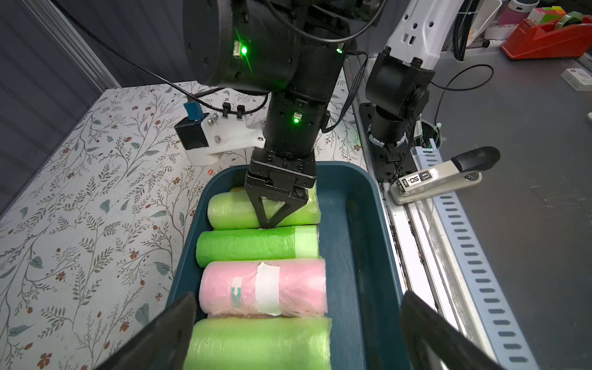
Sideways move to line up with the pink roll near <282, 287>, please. 1.3 centimeters left
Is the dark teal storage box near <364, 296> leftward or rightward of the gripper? Right
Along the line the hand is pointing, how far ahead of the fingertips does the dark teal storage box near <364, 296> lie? About 11.6 centimeters
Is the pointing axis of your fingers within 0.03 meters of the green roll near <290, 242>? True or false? False
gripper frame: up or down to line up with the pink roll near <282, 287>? Down
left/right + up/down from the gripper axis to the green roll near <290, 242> 0.6 centimeters left, 7.6 centimeters down
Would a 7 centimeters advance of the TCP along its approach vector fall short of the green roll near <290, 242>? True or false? True
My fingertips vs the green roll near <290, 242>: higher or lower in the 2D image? Lower
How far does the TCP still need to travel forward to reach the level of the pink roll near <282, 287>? About 7.9 centimeters
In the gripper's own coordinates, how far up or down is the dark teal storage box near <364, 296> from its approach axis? 15.4 centimeters down
